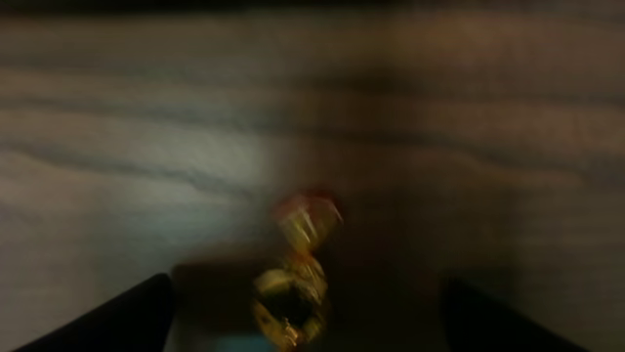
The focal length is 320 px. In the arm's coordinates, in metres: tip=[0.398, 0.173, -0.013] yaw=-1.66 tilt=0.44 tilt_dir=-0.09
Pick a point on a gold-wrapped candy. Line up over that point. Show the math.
Gold-wrapped candy: at (292, 284)
Going straight down, the gripper lands at: (311, 277)
Error right in the image ≈ -0.005 m
Error up in the image ≈ 0.003 m
Image right, in the arm's axes = (cos(yaw), sin(yaw)) = (cos(-1.66), sin(-1.66)) = (-0.089, -0.996)
Image up, in the arm's axes = (-sin(yaw), cos(yaw)) = (0.996, -0.089)
Move = error right × image right + error up × image up = -0.005 × (-0.089, -0.996) + 0.003 × (0.996, -0.089) = (0.003, 0.005) m
Target = tip + move = (0.398, 0.173) + (0.003, 0.005) = (0.401, 0.178) m
Length of the move = √(0.003² + 0.005²) = 0.006 m
Already lined up (within 0.02 m)? 0.006 < 0.02, so yes
